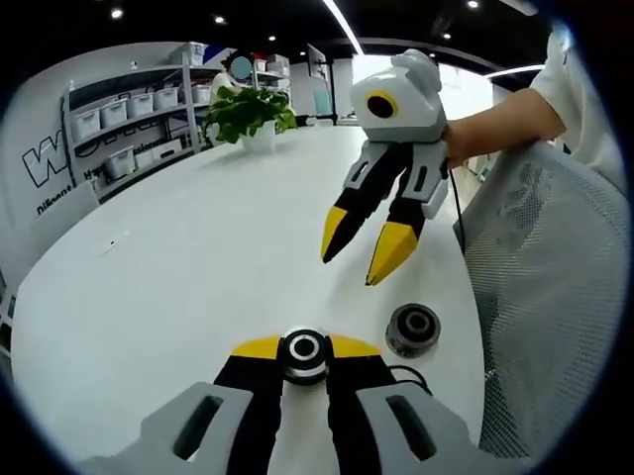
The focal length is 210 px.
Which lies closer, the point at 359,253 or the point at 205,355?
the point at 205,355

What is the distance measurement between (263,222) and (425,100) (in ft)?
0.860

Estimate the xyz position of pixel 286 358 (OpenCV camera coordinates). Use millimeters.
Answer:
(-16, 70, 111)

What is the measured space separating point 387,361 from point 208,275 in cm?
20.1

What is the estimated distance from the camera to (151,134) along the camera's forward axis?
5.864 feet

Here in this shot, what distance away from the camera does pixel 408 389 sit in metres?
0.052

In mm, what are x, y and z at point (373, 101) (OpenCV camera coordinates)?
(48, -113, 137)

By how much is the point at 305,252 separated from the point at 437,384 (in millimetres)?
192

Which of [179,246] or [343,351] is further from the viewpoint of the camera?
[179,246]

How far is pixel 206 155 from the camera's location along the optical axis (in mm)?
950

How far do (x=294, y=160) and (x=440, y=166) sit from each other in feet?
1.746

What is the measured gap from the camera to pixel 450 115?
3.797 metres

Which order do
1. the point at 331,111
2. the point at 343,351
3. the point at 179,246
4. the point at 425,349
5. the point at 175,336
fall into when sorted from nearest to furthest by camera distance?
1. the point at 343,351
2. the point at 425,349
3. the point at 175,336
4. the point at 179,246
5. the point at 331,111

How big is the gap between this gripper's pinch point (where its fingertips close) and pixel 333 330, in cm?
4.6

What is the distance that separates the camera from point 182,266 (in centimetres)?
22.9

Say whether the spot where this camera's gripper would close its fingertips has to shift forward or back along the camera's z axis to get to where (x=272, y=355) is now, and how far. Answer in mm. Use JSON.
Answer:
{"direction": "back", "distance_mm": 30}

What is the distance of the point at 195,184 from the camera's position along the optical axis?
51.9 cm

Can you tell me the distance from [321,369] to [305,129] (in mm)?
1767

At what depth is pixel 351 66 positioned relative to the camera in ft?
12.819

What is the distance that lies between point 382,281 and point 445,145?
0.141 meters

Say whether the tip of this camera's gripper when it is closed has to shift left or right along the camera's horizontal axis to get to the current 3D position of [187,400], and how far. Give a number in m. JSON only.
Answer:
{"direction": "left", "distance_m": 0.046}

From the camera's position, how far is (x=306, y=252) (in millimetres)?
242

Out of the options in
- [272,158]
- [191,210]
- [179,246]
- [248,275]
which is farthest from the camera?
[272,158]

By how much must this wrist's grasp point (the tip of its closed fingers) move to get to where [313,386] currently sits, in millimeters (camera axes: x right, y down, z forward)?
(-4, 41, 4)

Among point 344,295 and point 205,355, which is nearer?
point 205,355

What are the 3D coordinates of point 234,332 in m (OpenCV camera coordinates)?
(-0.068, 0.077, 0.157)

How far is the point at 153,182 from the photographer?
666 millimetres
